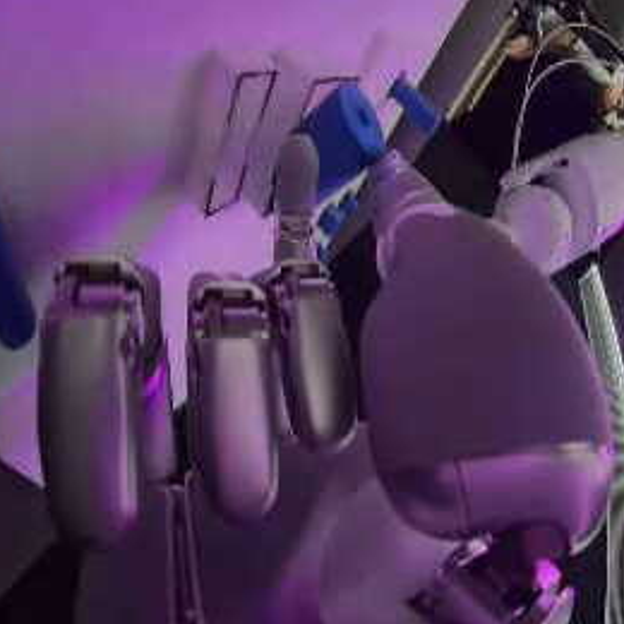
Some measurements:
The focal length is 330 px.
The camera is separated from the spot at pixel (291, 8) by 10 cm.
Measured from the camera, the closer of the spot at pixel (104, 85) and the spot at pixel (90, 226) is the spot at pixel (104, 85).
The camera's distance to the spot at pixel (205, 92) comes out to 10 cm.
distance from the spot at pixel (104, 85) to the spot at pixel (226, 102) is roughly 4 cm
In camera coordinates, the spot at pixel (226, 133) has a depth of 10 cm.
The spot at pixel (226, 102) appears at a camera distance of 9 cm.
